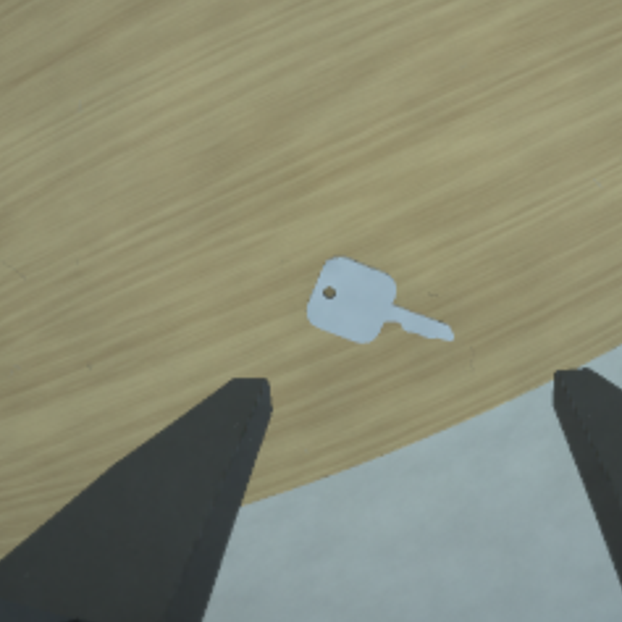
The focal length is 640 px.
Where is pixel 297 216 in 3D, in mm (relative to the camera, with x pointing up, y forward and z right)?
(28, 189, -4)

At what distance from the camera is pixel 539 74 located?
17.2 centimetres

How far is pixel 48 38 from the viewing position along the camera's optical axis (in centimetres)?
17.5

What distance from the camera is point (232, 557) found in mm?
583

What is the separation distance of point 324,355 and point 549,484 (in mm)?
351

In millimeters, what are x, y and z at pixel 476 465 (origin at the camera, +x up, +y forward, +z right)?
(-143, 548, 142)

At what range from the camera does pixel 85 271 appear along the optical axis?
19.8 centimetres

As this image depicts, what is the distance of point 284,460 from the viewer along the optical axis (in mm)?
215

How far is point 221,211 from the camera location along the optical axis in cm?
18.9

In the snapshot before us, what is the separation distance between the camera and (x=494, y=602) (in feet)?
1.29

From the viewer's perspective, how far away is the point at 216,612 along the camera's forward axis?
51.2cm
